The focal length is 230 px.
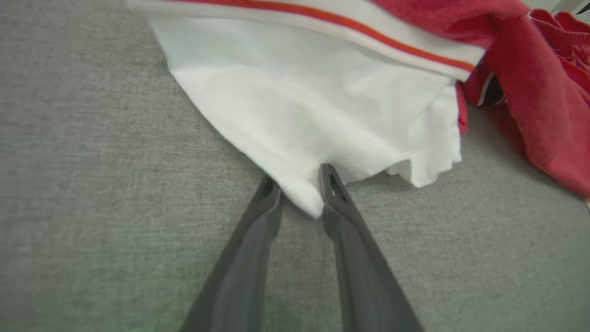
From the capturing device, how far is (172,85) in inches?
3.98

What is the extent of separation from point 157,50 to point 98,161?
61 millimetres

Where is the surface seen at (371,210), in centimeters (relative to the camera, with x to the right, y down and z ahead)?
(3.5, 2.3, 10.4)

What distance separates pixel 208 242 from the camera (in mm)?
80

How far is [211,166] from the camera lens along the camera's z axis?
0.090m

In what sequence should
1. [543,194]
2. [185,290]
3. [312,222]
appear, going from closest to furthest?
[185,290]
[312,222]
[543,194]

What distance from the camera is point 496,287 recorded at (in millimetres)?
110

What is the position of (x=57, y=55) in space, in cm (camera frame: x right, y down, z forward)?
(-10.6, -4.6, 9.2)

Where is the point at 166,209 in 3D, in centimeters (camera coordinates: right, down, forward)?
(-4.7, 1.8, 8.0)

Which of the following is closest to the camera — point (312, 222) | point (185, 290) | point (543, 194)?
point (185, 290)

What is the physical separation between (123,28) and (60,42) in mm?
28

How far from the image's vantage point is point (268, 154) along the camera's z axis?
97 mm

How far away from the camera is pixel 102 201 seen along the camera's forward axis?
0.075 meters

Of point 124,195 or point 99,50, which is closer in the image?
point 124,195

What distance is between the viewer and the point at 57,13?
10.2 centimetres

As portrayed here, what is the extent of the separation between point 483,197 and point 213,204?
14.7cm

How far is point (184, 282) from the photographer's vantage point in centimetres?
7.4

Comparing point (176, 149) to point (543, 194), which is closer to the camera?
point (176, 149)

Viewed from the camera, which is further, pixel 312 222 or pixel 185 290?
pixel 312 222

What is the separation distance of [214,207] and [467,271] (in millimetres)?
124

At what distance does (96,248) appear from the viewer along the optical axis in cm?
7.0

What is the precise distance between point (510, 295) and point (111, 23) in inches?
9.83
